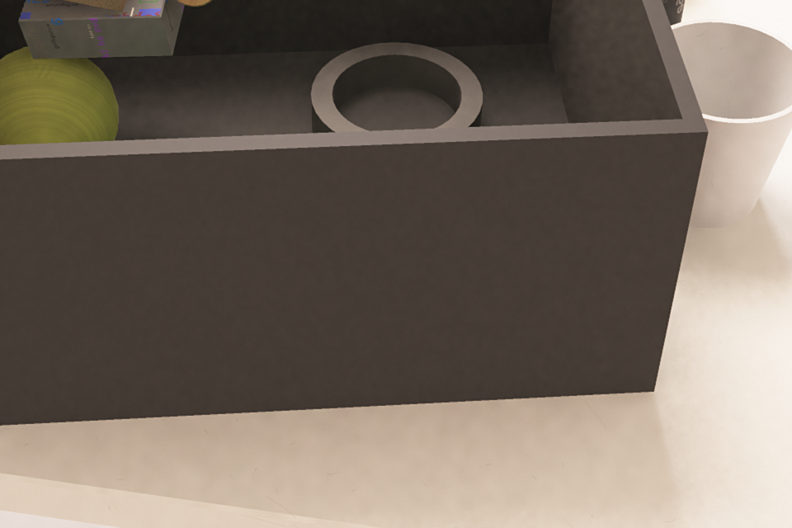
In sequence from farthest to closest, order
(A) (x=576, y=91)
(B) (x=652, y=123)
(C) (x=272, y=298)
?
1. (A) (x=576, y=91)
2. (C) (x=272, y=298)
3. (B) (x=652, y=123)

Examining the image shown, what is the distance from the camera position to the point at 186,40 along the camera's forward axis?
0.967 m

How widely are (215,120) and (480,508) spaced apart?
316 millimetres

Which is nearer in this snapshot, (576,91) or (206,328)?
(206,328)

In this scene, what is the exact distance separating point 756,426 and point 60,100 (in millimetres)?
400

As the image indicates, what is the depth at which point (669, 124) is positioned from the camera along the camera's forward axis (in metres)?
0.672

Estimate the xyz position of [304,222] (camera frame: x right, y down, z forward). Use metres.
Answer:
(-0.040, -0.018, 0.686)

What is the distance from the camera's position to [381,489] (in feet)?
2.432

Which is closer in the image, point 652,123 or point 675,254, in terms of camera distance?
point 652,123

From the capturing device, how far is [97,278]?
69.9 centimetres

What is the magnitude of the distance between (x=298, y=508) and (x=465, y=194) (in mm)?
172

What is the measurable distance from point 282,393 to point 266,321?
0.052 meters

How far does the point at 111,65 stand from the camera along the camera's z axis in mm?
966

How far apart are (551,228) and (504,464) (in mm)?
125

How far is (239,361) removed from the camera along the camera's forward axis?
2.448 ft

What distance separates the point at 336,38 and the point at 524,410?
30.8 centimetres

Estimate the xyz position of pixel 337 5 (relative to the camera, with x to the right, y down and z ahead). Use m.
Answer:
(-0.036, -0.159, 0.958)

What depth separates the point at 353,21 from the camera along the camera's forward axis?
38.09 inches

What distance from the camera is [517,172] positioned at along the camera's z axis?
676mm

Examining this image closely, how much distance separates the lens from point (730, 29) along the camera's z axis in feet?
2.856

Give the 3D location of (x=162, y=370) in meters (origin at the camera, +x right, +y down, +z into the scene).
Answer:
(-0.112, 0.051, 0.746)

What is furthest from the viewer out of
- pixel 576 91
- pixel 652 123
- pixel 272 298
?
pixel 576 91

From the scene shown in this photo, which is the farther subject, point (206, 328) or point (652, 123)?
point (206, 328)
